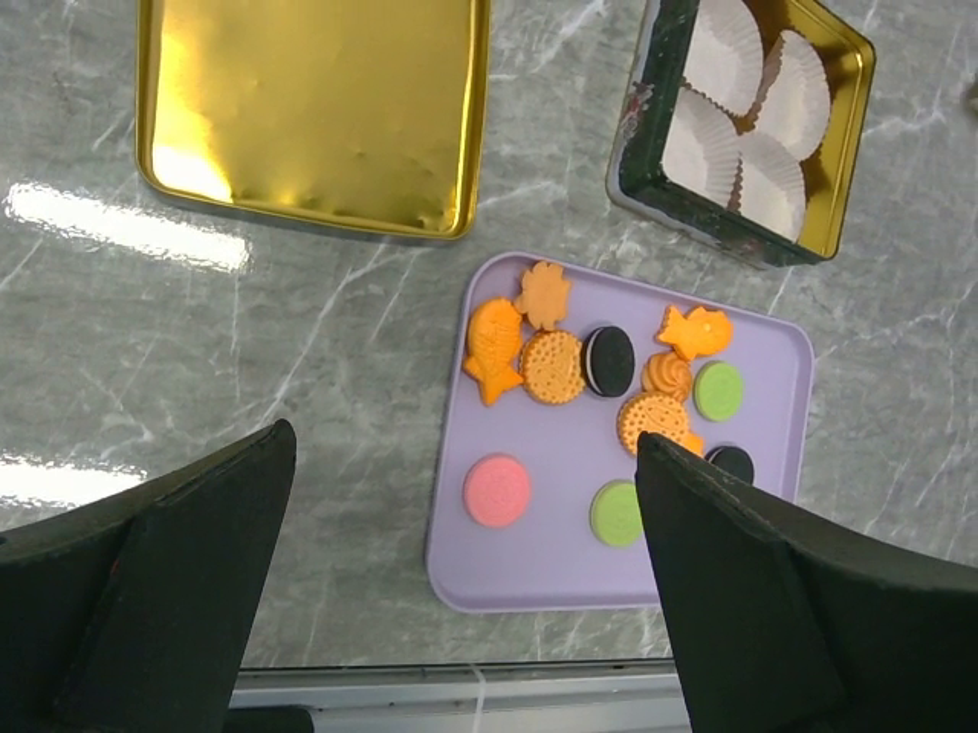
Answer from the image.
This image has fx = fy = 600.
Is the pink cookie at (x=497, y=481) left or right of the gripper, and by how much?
1.1 cm right

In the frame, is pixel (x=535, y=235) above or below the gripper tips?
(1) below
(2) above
(2) above

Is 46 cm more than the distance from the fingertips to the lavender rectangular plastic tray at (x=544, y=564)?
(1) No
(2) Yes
(2) Yes

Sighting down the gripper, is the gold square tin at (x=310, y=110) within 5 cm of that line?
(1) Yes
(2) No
(2) No

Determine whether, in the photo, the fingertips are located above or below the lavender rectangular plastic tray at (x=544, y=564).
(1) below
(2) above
(2) above

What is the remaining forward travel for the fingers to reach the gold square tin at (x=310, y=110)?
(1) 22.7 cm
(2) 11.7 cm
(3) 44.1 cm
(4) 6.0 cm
(1) 22.7 cm

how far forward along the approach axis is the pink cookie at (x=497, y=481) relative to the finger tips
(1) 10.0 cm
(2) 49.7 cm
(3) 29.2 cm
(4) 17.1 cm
(1) 10.0 cm

